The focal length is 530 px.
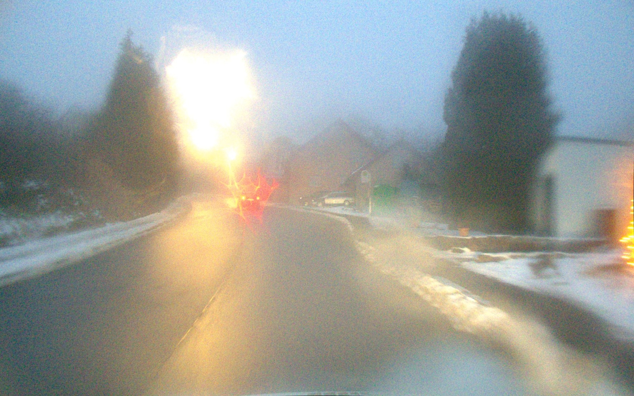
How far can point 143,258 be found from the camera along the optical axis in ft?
42.5

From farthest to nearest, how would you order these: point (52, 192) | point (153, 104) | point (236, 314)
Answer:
point (153, 104) > point (52, 192) > point (236, 314)

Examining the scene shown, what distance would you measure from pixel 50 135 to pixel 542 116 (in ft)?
68.1

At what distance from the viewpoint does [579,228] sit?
16324 millimetres

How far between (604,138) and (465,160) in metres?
6.43

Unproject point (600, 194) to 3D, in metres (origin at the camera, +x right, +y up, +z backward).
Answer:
(8.47, 0.00, -16.25)

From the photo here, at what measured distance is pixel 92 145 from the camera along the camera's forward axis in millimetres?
25048

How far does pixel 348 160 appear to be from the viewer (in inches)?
2346

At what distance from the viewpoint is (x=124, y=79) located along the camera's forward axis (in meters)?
34.5

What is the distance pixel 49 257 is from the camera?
11.4m

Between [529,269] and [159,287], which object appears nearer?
[159,287]

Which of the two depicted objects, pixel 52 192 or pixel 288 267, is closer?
pixel 288 267

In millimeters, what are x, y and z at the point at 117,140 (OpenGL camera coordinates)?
(-12652, 3225, -32871)

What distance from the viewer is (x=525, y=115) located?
2117cm

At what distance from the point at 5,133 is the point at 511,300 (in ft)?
48.8

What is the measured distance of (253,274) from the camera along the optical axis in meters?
10.4

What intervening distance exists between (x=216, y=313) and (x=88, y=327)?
5.13ft

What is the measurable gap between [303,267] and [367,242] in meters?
5.10

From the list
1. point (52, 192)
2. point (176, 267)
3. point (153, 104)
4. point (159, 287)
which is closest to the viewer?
point (159, 287)

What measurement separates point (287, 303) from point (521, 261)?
6.20m

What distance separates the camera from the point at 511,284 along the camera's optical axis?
31.1 feet

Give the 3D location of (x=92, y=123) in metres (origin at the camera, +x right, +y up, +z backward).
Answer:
(-14.44, 4.26, -33.56)

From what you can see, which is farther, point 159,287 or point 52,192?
point 52,192
